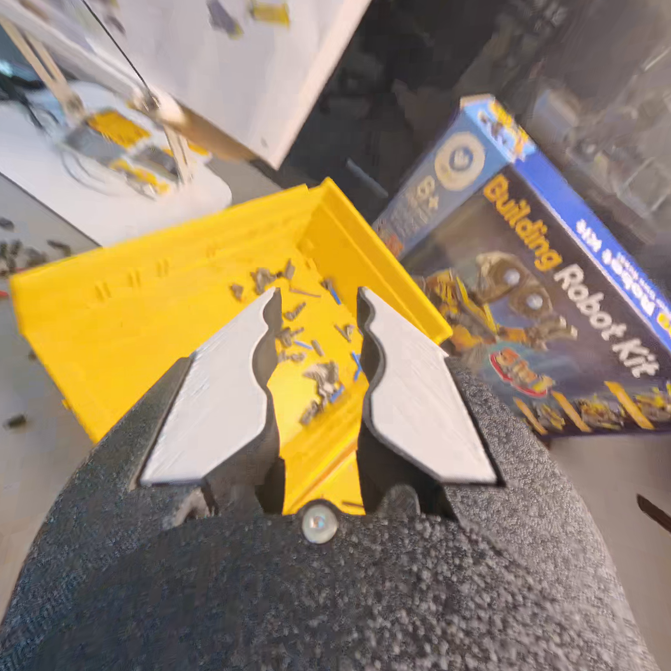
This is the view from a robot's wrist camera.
> Determine whether the spot at (642, 228) is positioned farther from the camera than the spot at (364, 67).
[A] Yes
[B] No
B
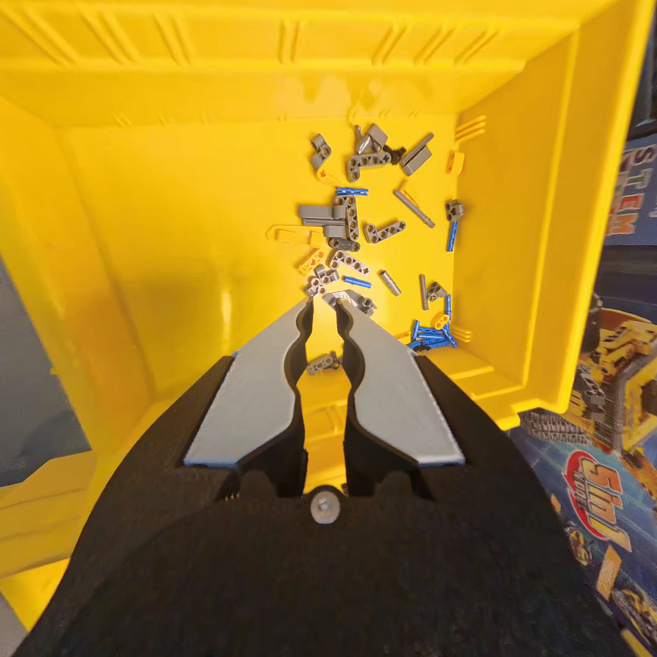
> Determine whether the spot at (28, 280) is positioned farther from the camera than the spot at (112, 461).
[A] Yes
[B] No
B
